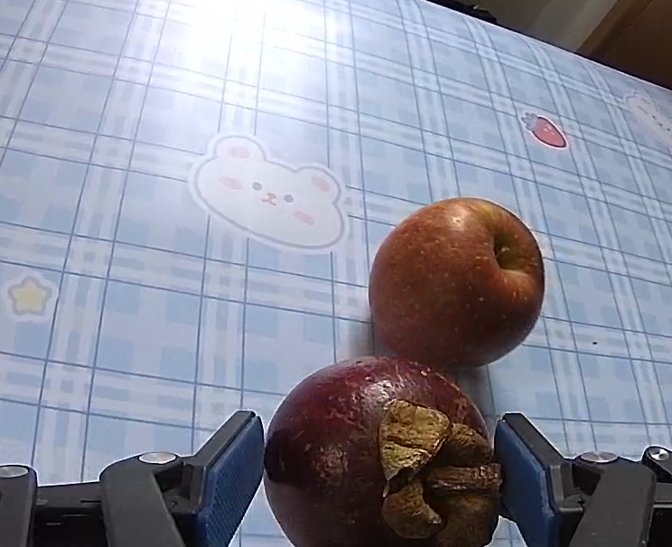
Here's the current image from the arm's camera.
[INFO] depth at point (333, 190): 29.2 cm.
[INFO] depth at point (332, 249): 27.4 cm.
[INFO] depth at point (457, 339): 22.5 cm.
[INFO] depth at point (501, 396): 26.6 cm.
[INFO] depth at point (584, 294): 31.7 cm.
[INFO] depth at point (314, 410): 14.8 cm.
